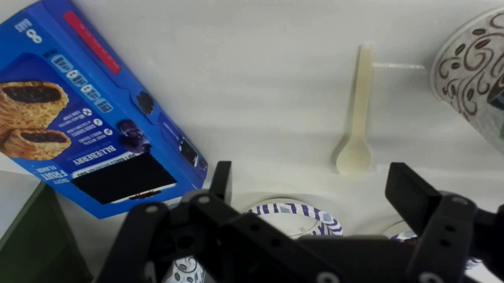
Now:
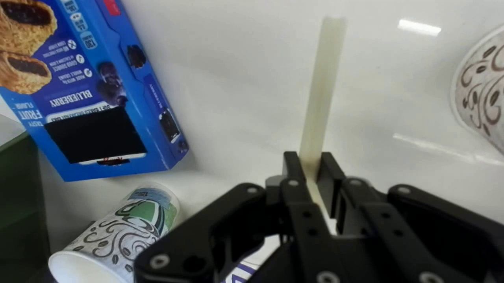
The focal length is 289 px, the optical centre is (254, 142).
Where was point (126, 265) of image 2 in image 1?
[187, 278]
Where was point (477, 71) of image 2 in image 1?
[452, 67]
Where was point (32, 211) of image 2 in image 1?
[64, 245]
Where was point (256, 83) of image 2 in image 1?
[261, 101]
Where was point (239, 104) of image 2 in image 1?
[248, 120]
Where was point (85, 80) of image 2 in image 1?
[106, 138]
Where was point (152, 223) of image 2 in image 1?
hidden
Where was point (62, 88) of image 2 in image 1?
[83, 149]
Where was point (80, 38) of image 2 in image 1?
[95, 105]
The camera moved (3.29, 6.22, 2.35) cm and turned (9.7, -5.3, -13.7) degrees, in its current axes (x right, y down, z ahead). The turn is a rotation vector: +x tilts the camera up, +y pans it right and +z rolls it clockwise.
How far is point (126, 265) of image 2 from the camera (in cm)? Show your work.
Same point in image 1: (187, 278)
Lens distortion: small
With the camera's turn undone = (187, 278) rotated by (-9.7, 5.3, 13.7) degrees = (171, 320)
Disparity in y = 320 - 265 = 55 px
Pixels from centre = 320 - 142 = 178 px
Depth = (focal length * move down - pixels from centre * move ahead) / disparity = (289 * 6.22 - 178 * 2.35) / 55 = (1797.58 - 418.3) / 55 = 1379.28 / 55 = 25.1 cm
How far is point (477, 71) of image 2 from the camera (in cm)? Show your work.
Same point in image 1: (452, 67)
Lens distortion: small
With the camera's turn undone = (452, 67) rotated by (-9.7, 5.3, 13.7) degrees = (497, 168)
Disparity in y = 168 - 71 = 97 px
Pixels from centre = 168 - 142 = 26 px
Depth = (focal length * move down - pixels from centre * move ahead) / disparity = (289 * 6.22 - 26 * 2.35) / 97 = (1797.58 - 61.1) / 97 = 1736.48 / 97 = 17.9 cm
